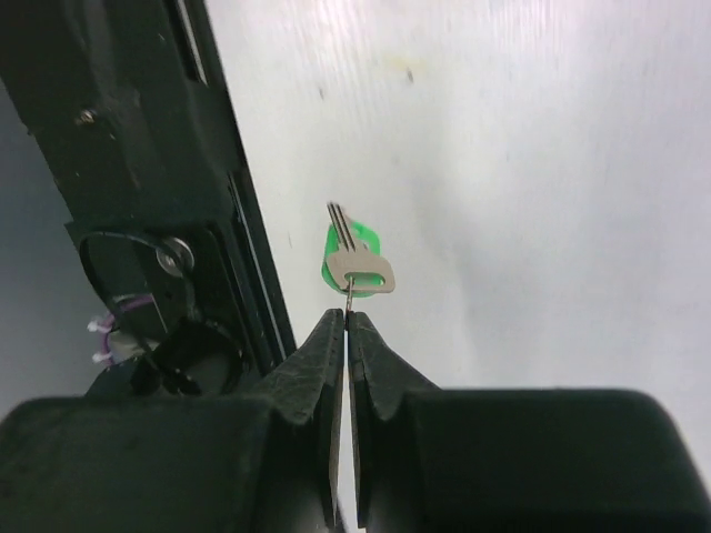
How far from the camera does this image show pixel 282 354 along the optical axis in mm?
341

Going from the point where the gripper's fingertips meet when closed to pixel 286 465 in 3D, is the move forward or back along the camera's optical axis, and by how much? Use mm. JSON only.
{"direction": "back", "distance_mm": 102}

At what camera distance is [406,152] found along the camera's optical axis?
251mm

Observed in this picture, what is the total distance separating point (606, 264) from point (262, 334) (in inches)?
9.32

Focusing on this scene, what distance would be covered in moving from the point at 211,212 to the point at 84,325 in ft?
0.58

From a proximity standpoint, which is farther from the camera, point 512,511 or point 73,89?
point 73,89

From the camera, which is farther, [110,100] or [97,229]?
[97,229]

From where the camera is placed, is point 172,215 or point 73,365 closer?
point 172,215

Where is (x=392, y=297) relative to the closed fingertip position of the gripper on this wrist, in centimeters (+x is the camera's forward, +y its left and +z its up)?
(14.5, -2.9, -0.3)

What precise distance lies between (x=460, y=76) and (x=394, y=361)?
184 mm

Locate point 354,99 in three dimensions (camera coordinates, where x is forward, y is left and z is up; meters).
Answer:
(0.245, -0.001, 0.093)

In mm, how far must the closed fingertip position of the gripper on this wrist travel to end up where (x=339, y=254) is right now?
23

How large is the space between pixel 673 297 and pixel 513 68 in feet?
0.54

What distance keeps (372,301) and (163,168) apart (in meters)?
0.17

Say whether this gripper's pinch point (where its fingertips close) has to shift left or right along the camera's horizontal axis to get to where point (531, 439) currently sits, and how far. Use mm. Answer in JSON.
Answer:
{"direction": "right", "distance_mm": 16}

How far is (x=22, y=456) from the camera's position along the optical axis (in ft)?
0.10

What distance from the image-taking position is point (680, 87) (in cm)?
21.0

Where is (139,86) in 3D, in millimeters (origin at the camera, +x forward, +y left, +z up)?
(268, 132, 111)

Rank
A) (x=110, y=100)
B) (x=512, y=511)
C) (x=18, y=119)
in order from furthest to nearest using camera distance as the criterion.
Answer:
(x=18, y=119) → (x=110, y=100) → (x=512, y=511)

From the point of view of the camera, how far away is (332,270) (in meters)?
0.15

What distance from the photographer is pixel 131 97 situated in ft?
0.89

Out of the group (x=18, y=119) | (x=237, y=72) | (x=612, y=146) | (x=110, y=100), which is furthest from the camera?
(x=18, y=119)

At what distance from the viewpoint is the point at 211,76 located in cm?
26.0

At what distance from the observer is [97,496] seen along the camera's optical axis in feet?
0.09

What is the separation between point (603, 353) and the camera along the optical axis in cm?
28.0

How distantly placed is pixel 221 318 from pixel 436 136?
0.637ft

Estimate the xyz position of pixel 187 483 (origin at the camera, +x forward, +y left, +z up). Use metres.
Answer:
(0.029, 0.011, -0.015)
